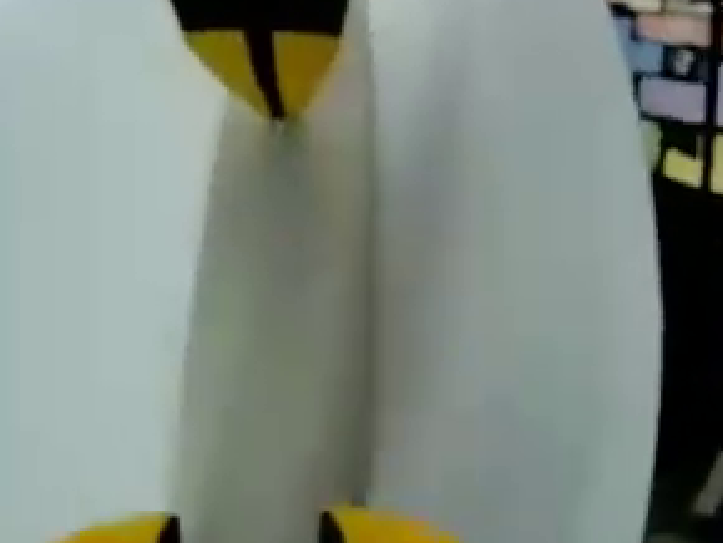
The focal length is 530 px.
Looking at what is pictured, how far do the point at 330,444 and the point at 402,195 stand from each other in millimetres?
97

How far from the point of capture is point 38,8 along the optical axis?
250mm

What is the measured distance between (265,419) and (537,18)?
229mm

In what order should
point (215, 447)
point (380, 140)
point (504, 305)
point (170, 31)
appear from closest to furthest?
1. point (215, 447)
2. point (504, 305)
3. point (380, 140)
4. point (170, 31)

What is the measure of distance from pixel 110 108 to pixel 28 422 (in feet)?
0.489

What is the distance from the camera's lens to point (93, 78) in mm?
226

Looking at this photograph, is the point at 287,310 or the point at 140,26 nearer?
the point at 287,310

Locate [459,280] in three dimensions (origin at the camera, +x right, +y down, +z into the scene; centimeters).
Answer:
(3.6, 0.3, 19.0)

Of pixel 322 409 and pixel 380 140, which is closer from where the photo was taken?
pixel 322 409

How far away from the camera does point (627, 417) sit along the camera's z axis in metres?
0.173

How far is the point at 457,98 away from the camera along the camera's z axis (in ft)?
0.713

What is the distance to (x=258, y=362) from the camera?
177 millimetres

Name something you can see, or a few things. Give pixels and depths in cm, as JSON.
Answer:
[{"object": "long white case", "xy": [277, 342], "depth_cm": 18.0}]

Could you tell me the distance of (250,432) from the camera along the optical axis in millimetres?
168

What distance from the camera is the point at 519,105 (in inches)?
8.53

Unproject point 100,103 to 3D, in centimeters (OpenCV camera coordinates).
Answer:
(-12.3, -8.3, 22.0)

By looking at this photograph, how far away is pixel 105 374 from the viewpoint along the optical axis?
0.177m
